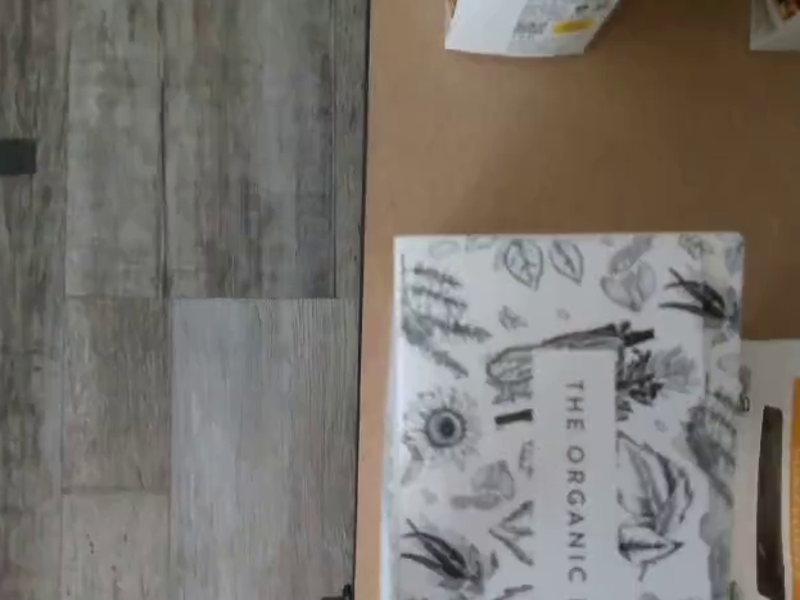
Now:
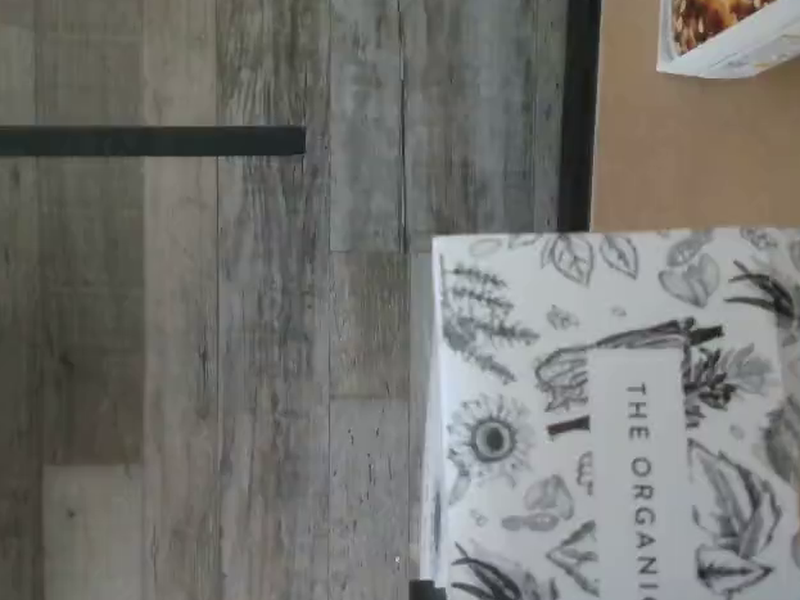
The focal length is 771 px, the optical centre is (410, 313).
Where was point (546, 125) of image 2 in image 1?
[350, 135]
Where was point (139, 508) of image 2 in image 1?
out of view
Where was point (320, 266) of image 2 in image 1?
[51, 316]
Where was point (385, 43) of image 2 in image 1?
[141, 34]
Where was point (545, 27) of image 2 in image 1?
[345, 13]
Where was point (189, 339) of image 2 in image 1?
out of view
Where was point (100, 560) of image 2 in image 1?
out of view
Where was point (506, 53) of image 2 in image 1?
[296, 45]
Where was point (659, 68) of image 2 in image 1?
[447, 45]
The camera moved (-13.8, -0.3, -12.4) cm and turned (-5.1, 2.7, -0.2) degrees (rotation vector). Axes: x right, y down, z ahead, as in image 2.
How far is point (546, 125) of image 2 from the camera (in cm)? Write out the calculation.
Same point in image 1: (350, 135)
Lens distortion: small
Corrected for the turn = (350, 135) rotated by (5.1, -2.7, 0.2) degrees = (312, 60)
Parallax in x = 312 - 546 = -234 px
Pixels from centre = 312 - 410 = -98 px
Depth = (focal length × move right - pixels from centre × move ahead) / parallax = (771 × (-13.8) - (-98) × (-12.4)) / (-234) = (-10639.8 - 1215.2) / (-234) = -11855 / (-234) = 50.7 cm
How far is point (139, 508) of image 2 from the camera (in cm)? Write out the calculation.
Same point in image 1: out of view, so can't triangulate
Depth by eye ≈ 50.5 cm
